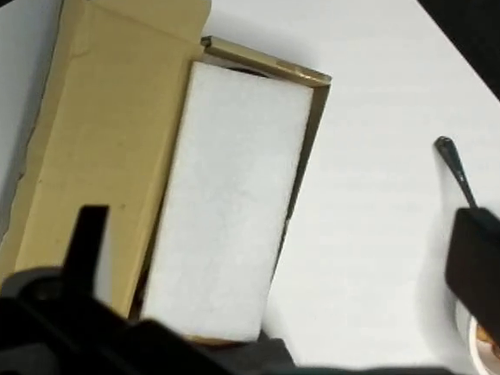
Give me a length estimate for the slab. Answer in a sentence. The length of the slab is about 22.8 centimetres.
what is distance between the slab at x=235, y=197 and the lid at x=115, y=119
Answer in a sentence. The straight-line distance between the slab and the lid is 12.7 centimetres.
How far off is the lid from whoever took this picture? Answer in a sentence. From where the picture was taken, the lid is about 49.4 centimetres away.
